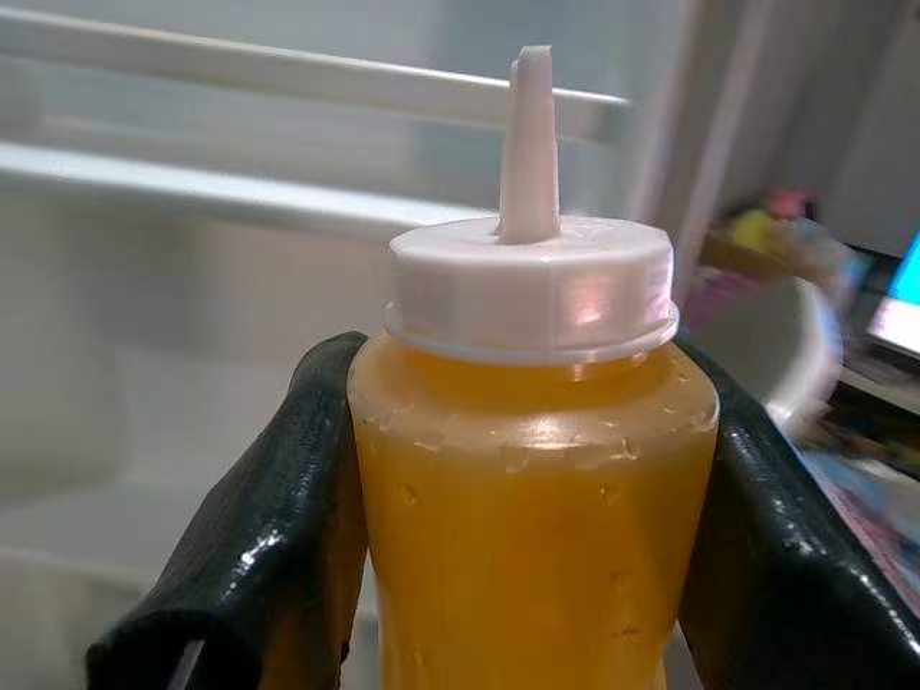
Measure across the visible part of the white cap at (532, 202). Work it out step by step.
Physical span: about 3.3 cm
Edges: (532, 48), (532, 362)
Apparent span = 362 - 48 = 314 px
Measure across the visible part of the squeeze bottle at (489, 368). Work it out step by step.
Physical span: about 4.2 cm
Edges: (352, 368), (697, 368)
Apparent span = 697 - 352 = 345 px
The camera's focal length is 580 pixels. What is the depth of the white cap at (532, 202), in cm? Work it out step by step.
Distance = focal length * physical span / apparent span = 580 * 3.3 / 314 = 6.1 cm
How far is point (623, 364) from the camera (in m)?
0.064
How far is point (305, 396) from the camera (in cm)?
7.1
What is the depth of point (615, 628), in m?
0.067
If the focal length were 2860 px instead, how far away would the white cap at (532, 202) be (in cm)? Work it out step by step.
Distance = focal length * physical span / apparent span = 2860 * 3.3 / 314 = 30.1 cm
